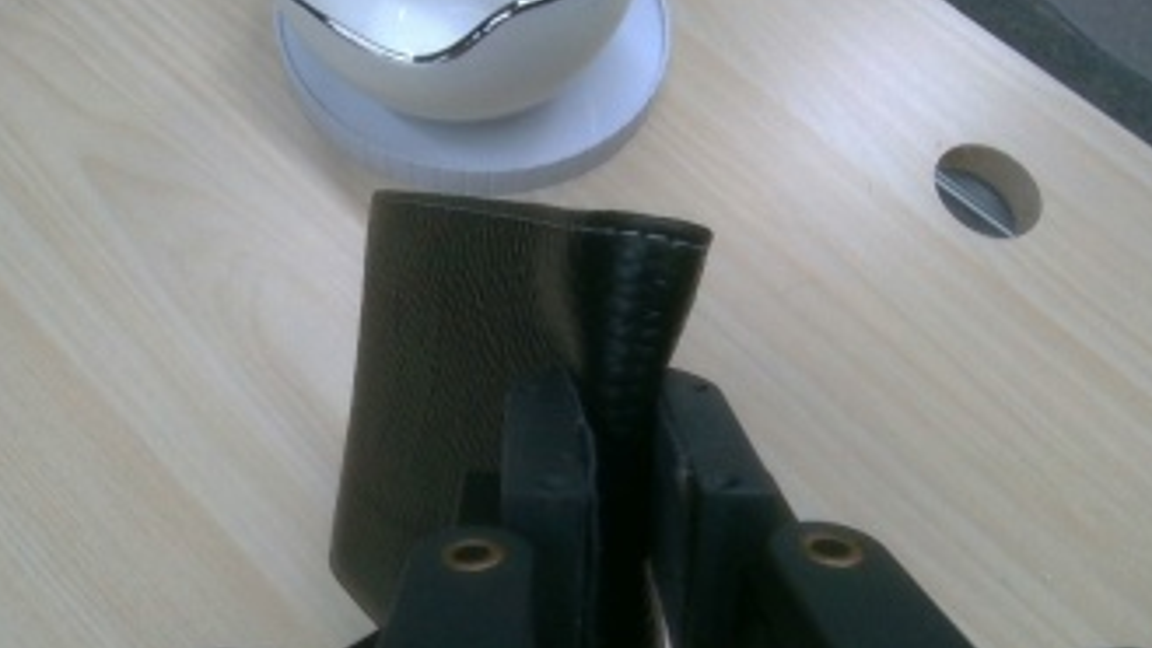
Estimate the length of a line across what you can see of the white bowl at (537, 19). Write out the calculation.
Physical span ≈ 10.3 cm
Edge pixels: (302, 40), (607, 40)
Span in pixels = 607 − 302 = 305 px
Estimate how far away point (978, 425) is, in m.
0.290
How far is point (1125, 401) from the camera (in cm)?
29.9
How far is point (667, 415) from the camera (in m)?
0.094
